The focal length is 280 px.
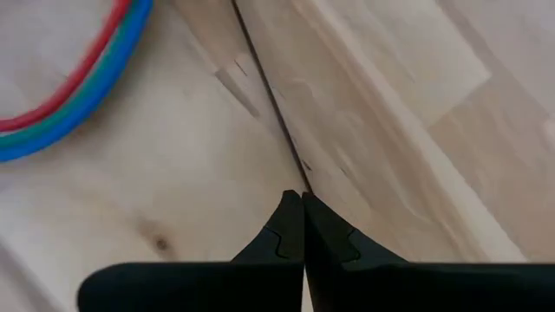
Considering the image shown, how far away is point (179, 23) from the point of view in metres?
0.128

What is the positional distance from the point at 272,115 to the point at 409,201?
76 mm

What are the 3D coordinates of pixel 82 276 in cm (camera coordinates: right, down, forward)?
(-8.7, 5.2, 12.3)

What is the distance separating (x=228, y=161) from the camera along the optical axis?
12.8 cm

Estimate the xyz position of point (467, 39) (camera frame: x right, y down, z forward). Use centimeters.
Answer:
(9.1, -5.8, 13.5)

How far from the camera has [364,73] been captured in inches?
5.19

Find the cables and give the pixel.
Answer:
(61, 113)

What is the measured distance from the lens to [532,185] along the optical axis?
135 millimetres

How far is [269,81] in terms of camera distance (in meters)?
0.129

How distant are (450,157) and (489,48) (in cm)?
5.7

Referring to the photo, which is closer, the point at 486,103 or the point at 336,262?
the point at 336,262

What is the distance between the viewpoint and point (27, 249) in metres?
0.122

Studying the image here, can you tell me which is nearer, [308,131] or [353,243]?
[353,243]

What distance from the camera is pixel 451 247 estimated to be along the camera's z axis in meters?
0.132

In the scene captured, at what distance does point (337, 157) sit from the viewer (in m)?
0.130

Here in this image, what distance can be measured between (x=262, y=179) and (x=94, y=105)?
77 mm

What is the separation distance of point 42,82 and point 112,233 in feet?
0.244
